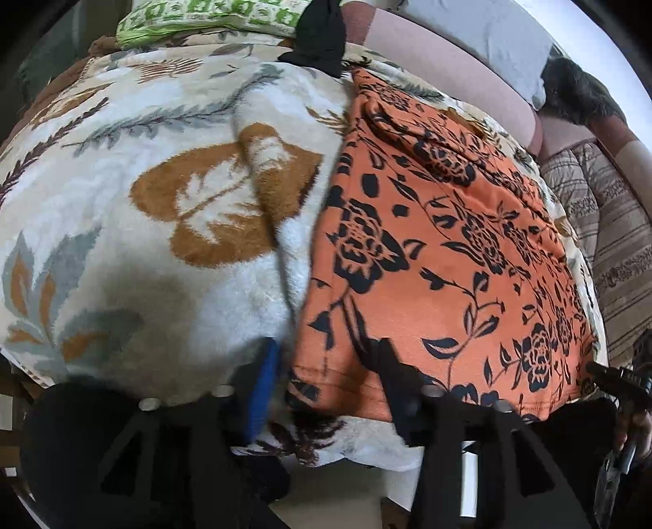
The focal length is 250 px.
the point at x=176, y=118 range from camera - 17 cm.
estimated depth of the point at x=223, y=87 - 20 cm.
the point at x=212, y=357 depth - 11 cm.
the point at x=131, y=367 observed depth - 9 cm.
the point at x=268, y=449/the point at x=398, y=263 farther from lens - The point at x=398, y=263.
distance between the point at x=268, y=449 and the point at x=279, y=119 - 24 cm.
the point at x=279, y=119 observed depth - 18 cm.
